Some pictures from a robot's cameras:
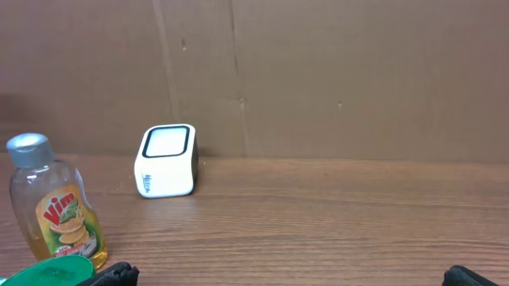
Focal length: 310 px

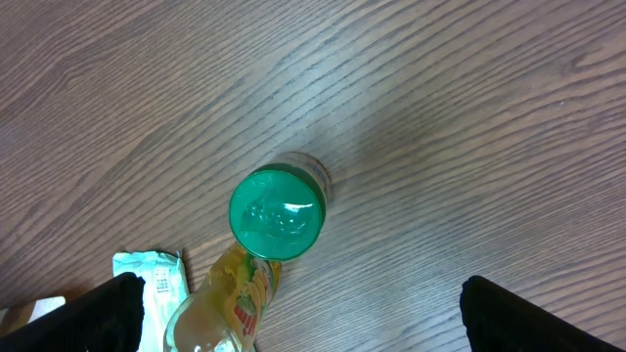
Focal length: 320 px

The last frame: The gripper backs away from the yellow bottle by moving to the right.
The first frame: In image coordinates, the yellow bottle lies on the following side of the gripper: left.
